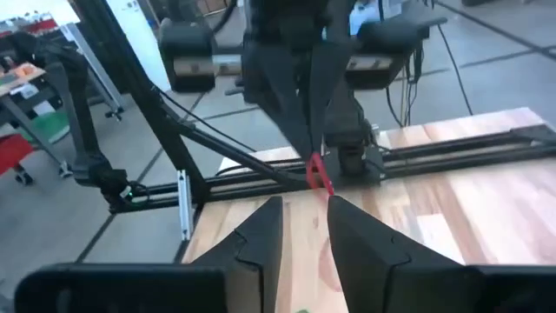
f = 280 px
Which of the spot at pixel (227, 242) or the spot at pixel (65, 141) is the shorter distance from the camera? -> The spot at pixel (227, 242).
Which one's nearer, the spot at pixel (497, 21) or the spot at pixel (502, 81)? -> The spot at pixel (502, 81).
Could you figure out which of the spot at pixel (140, 149) and the spot at pixel (109, 107) is farther away? -> The spot at pixel (109, 107).
I want to know how far the spot at pixel (118, 162) is from the camera. -> 2.95 m.
How far does the spot at pixel (118, 162) sit from the spot at pixel (227, 242)? -> 3.33 m.
Work out how far the spot at pixel (502, 81) is from the spot at pixel (497, 21). -> 1.64 m.
